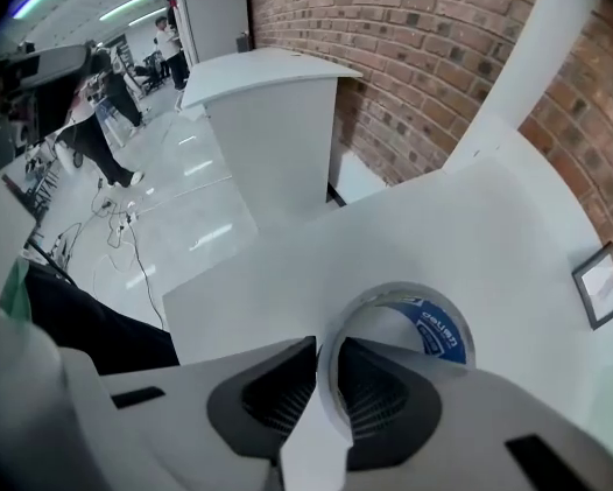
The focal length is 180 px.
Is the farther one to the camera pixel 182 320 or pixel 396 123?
pixel 396 123

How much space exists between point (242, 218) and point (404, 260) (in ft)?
3.782

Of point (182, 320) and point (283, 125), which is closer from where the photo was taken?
point (182, 320)

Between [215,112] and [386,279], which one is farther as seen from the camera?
[215,112]

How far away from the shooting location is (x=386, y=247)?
15.3 cm

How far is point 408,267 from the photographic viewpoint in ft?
0.472

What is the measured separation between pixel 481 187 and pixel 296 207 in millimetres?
941

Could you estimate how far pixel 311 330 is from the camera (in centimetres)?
12.8

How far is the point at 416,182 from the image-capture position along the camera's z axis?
0.190 m

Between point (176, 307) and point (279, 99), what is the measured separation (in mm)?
646

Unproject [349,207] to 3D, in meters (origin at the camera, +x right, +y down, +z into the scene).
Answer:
(0.043, -0.040, 0.176)

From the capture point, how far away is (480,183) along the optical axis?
196 mm

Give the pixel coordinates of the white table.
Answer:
[500,231]

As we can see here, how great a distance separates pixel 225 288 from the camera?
5.88 inches

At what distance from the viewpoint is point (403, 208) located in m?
0.172

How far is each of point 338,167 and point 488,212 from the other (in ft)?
3.095

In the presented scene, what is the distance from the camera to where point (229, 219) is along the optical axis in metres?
1.161

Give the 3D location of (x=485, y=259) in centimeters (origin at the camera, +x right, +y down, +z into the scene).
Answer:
(20.5, 1.5, 14.3)
